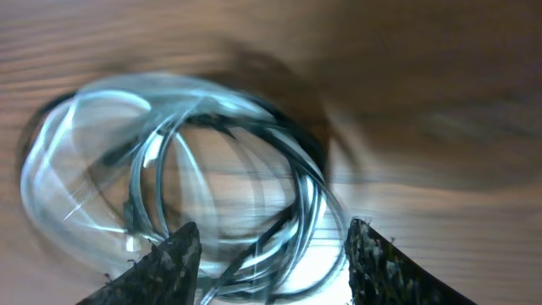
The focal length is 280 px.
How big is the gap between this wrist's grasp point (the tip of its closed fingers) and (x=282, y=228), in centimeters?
4.7

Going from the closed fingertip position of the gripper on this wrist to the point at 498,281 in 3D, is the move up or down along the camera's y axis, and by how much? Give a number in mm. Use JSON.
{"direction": "down", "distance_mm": 22}

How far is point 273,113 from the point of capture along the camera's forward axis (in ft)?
0.43

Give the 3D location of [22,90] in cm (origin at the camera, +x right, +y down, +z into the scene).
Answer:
(-16.3, -4.0, 18.1)

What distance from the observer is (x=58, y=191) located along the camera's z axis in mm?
187

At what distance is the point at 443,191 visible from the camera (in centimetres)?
11.8

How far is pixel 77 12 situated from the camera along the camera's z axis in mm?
154

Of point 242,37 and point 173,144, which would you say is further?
point 173,144

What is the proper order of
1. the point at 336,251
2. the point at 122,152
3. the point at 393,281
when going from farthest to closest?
1. the point at 122,152
2. the point at 336,251
3. the point at 393,281

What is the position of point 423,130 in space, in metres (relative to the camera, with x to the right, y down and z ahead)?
(0.065, -0.009, 0.115)

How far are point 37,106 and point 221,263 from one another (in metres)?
0.16

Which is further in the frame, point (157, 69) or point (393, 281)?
point (157, 69)

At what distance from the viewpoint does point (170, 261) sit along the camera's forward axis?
0.07m

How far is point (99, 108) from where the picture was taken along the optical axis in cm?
16.0

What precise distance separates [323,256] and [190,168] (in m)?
0.08

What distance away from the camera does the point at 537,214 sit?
4.31 inches

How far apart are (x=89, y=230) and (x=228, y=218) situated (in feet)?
0.36

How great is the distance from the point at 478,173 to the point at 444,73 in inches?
1.72

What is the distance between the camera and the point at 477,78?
0.346 feet

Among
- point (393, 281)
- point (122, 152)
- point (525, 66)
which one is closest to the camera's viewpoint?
point (393, 281)

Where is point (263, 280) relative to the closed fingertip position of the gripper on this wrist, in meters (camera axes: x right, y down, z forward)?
(-0.002, 0.036, 0.055)

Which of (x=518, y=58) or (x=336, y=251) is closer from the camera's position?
(x=518, y=58)

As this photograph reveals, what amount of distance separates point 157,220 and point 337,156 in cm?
11.4

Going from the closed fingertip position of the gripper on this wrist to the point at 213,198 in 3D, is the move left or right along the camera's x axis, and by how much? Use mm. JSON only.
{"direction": "left", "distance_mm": 30}

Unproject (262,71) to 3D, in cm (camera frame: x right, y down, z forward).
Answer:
(-0.3, -3.8, 13.0)

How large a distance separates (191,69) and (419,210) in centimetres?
12.9

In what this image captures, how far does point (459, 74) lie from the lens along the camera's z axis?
0.350 feet
